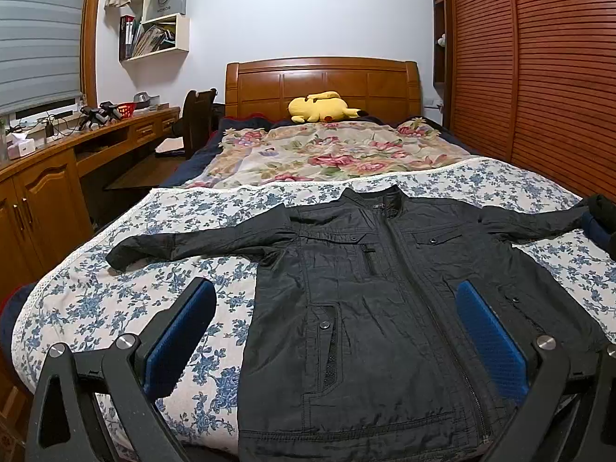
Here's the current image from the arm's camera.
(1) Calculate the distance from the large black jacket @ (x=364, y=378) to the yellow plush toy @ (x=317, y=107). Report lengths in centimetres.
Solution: About 171.4 centimetres
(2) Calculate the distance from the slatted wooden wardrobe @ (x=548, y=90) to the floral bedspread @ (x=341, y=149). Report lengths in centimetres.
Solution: About 101.3 centimetres
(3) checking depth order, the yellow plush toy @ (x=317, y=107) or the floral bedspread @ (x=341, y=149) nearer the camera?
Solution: The floral bedspread
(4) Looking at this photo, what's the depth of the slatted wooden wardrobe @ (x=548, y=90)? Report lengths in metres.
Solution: About 0.881 metres
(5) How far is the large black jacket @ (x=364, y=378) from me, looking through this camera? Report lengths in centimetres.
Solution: About 26.9 centimetres
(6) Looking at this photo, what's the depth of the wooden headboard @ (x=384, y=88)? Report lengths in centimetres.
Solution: About 193.9 centimetres
